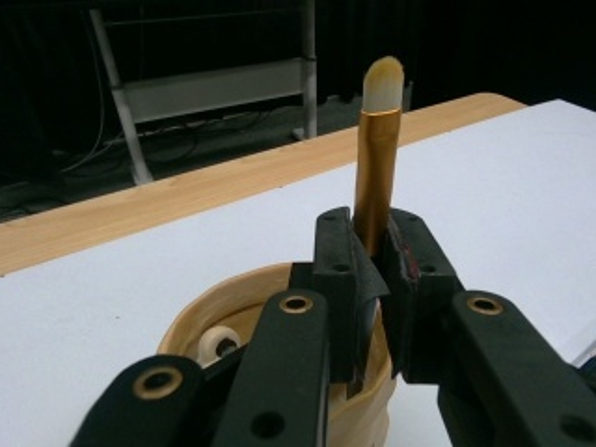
**If you stretched a string from the spot at (2, 276) straight to the spot at (99, 209), how long would it be, in centimeters? Roughly is fine.**
10 centimetres

**What's the z-distance of the spot at (220, 21) from the camera, in centimeters? Roughly is fine.**
146 centimetres

**Looking at this photo, what's the depth of the spot at (99, 209), in centimeters? Roughly is fine.**
36 centimetres

**Report the depth value at the spot at (161, 88). Report lengths in centimeters. Roughly is fine.**
149 centimetres

**Report the depth value at the small brush at pixel (377, 140). Report lengths in centimeters. Roughly is fine.**
9 centimetres

**For my depth test, please say which of the spot at (94, 343) and the spot at (457, 297) is the farther object.**
The spot at (94, 343)

